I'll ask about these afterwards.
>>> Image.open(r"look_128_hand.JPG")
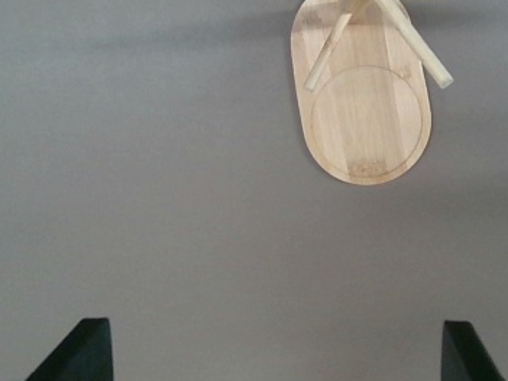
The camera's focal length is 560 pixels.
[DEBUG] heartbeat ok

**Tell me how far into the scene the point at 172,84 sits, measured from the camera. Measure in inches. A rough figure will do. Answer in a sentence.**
In this image, the depth of the point at 172,84 is roughly 24 inches.

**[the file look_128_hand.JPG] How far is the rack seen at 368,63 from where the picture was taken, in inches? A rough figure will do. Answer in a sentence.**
Looking through the camera, the rack seen at 368,63 is about 23 inches away.

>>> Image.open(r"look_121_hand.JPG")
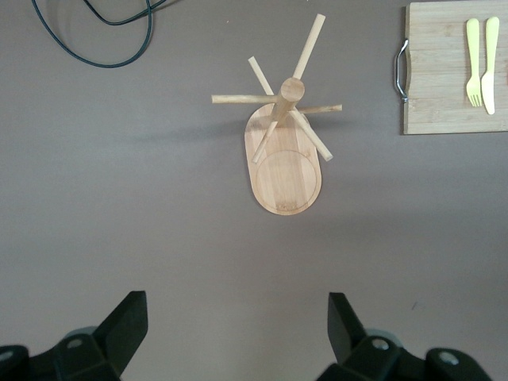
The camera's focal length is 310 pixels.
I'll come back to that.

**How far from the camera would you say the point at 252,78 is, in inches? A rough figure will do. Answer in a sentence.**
From the lens, the point at 252,78 is about 23 inches away.

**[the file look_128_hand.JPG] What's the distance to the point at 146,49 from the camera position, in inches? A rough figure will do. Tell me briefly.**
The point at 146,49 sits 24 inches from the camera.

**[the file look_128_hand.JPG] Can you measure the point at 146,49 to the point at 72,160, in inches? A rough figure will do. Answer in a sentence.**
The Euclidean distance from the point at 146,49 to the point at 72,160 measures 6 inches.

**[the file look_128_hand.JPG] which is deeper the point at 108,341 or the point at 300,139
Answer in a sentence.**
When the point at 108,341 and the point at 300,139 are compared by camera distance, the farther is the point at 300,139.

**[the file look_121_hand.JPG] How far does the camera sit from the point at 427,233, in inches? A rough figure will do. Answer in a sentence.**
The z-distance from the camera to the point at 427,233 is 25 inches.

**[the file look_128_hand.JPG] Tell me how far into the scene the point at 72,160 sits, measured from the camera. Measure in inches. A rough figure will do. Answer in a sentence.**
In camera coordinates, the point at 72,160 has a depth of 25 inches.

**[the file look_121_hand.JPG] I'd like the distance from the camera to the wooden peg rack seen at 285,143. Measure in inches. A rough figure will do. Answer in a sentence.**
The wooden peg rack seen at 285,143 appears at a camera distance of 23 inches.

